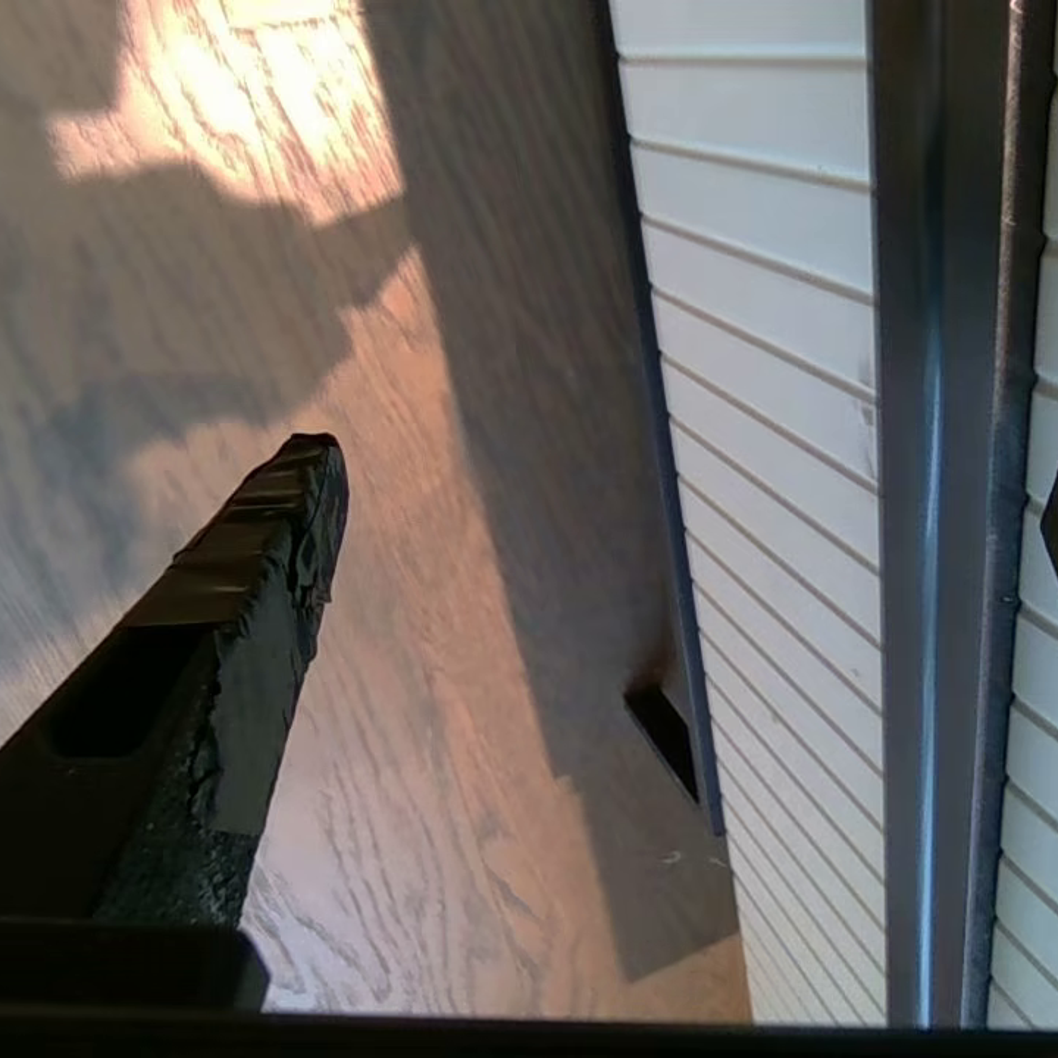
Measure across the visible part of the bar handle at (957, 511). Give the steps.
Actual size ≈ 2.5 cm
Edges: (881, 513), (1023, 511)
Size in the image = sqrt((1023 - 881)^2 + (513 - 511)^2) = 142 px
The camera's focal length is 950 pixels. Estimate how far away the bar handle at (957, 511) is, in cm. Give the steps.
Depth = focal length * actual size / size in the image = 950 * 2.5 / 142 = 16.7 cm
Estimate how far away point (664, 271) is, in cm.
27.4
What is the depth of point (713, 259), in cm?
24.2
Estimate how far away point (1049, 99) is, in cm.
12.8
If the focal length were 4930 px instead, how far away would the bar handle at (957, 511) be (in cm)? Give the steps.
Depth = focal length * actual size / size in the image = 4930 * 2.5 / 142 = 86.8 cm
